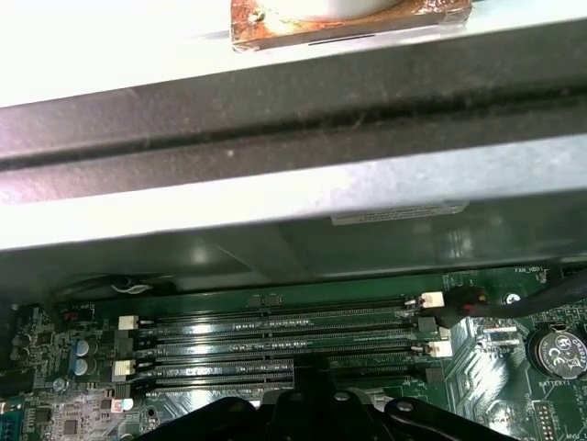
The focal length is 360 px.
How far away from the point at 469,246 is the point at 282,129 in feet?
0.36

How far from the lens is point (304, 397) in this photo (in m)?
0.10

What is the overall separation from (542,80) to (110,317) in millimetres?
210

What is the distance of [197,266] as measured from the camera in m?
0.16

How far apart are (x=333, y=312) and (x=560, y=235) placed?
99 mm

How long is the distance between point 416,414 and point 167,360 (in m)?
0.13

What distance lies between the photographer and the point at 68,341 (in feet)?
0.63

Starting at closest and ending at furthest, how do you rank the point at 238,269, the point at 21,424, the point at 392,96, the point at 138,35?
1. the point at 392,96
2. the point at 238,269
3. the point at 21,424
4. the point at 138,35

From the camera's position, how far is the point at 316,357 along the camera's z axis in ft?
0.56

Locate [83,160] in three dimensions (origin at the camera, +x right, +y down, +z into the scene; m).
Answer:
(-0.025, -0.008, 0.043)

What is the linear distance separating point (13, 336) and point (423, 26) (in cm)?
30.1

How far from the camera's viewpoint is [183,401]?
0.18m

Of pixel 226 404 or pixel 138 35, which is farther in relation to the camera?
pixel 138 35

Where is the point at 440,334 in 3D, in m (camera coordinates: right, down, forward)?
(0.067, 0.050, 0.166)

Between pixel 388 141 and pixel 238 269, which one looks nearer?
pixel 388 141

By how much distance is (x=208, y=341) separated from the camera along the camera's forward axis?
7.16 inches

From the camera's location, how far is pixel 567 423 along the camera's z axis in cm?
15.5

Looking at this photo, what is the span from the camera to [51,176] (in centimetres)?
4.3

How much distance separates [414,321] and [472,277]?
1.45 inches

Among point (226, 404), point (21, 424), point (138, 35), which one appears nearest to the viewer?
point (226, 404)

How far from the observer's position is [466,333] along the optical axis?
169 millimetres

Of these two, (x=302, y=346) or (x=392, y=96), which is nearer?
(x=392, y=96)

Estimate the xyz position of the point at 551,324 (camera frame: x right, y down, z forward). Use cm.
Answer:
(11.7, 4.5, 16.3)
